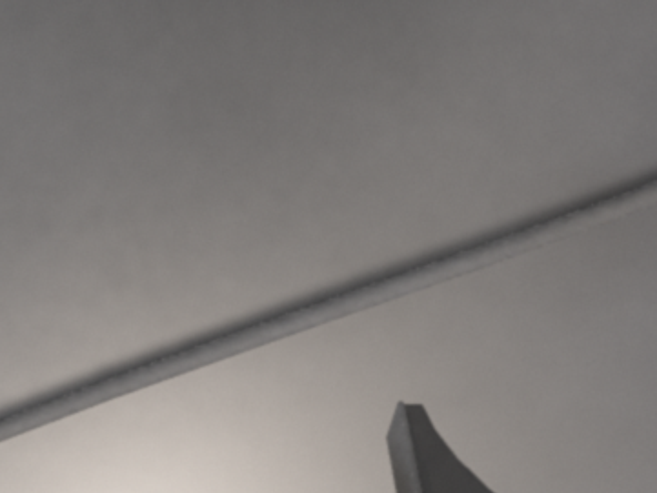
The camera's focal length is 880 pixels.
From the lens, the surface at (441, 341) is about 270mm away.
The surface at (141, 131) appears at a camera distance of 246mm.
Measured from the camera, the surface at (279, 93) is 251mm away.
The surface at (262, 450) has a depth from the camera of 266mm.
